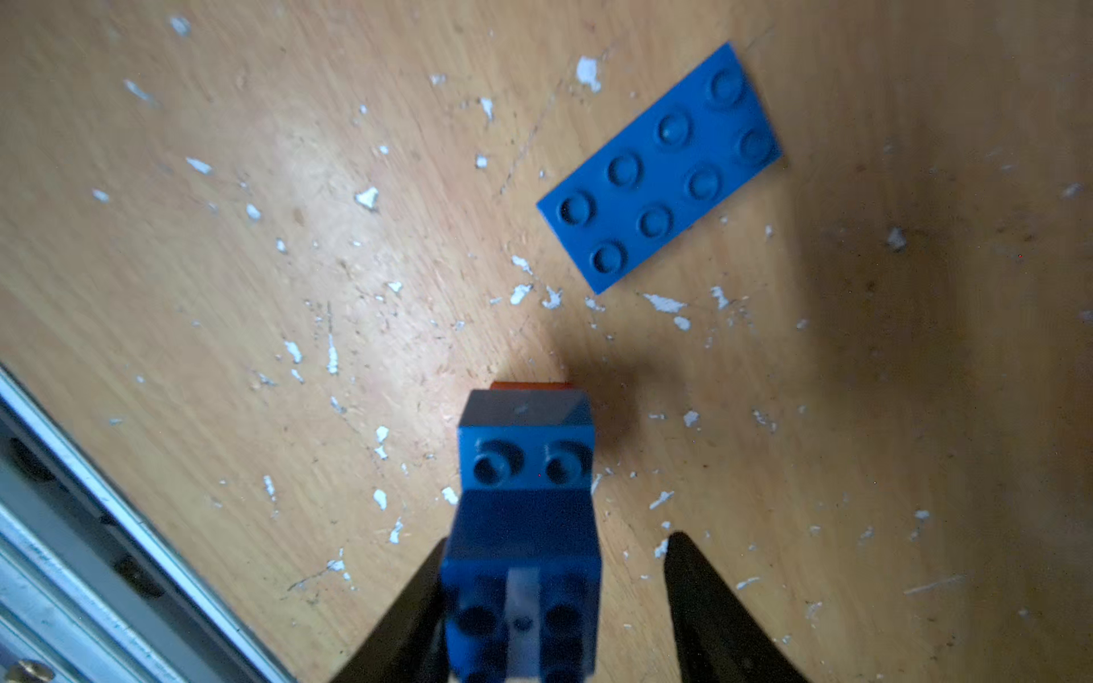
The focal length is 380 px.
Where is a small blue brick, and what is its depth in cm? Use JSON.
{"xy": [700, 143], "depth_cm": 10.4}
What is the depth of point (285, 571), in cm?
17.2
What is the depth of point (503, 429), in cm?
8.8
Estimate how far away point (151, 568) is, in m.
0.191
